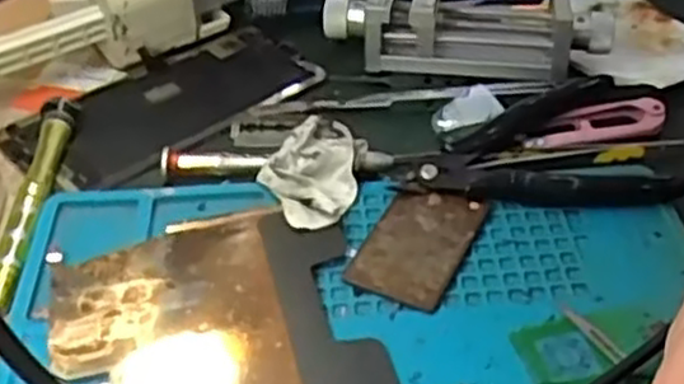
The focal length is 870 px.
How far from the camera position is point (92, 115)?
396 mm

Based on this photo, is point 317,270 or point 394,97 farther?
point 394,97

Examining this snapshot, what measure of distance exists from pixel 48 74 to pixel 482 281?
24.1 centimetres

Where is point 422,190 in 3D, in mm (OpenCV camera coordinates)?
(33, -1, 350)

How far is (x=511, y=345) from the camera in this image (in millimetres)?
295

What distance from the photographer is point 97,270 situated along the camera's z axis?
0.32 metres

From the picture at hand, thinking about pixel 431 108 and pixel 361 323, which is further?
pixel 431 108

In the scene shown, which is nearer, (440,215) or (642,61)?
(440,215)

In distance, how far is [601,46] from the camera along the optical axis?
16.05 inches

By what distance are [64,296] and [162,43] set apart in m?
0.16

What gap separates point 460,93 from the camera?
1.314ft

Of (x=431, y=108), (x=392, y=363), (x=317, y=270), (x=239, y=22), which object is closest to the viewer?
(x=392, y=363)

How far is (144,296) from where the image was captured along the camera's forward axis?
31.1 centimetres

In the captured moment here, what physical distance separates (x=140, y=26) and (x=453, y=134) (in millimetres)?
153

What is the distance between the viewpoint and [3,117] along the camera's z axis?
1.334 ft

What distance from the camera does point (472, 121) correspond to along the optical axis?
388 millimetres

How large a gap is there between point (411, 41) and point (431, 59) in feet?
0.04

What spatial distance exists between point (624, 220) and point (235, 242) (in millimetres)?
153

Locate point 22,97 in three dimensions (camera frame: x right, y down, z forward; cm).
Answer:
(-14.6, -4.4, 42.0)

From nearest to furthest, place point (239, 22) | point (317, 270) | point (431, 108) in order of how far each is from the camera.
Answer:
point (317, 270) → point (431, 108) → point (239, 22)

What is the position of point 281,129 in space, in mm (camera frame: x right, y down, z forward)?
(-26, -28, 392)

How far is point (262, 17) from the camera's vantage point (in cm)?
44.3

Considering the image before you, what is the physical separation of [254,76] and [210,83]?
0.02 metres
